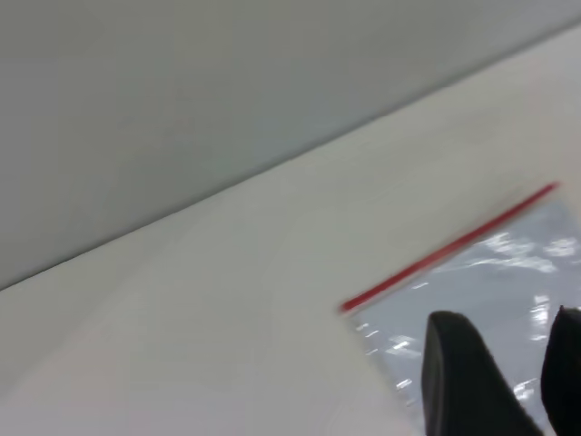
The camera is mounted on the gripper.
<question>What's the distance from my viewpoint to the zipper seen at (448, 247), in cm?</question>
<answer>68.3 centimetres.</answer>
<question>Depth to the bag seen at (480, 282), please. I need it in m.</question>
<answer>0.658 metres.</answer>
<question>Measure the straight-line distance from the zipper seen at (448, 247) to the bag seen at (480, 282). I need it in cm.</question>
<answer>5.6 centimetres.</answer>
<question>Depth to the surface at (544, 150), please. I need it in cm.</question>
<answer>74.7 centimetres.</answer>
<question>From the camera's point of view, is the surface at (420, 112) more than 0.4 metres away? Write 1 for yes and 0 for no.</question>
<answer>1</answer>
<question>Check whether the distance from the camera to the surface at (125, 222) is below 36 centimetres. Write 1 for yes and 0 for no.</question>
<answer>0</answer>
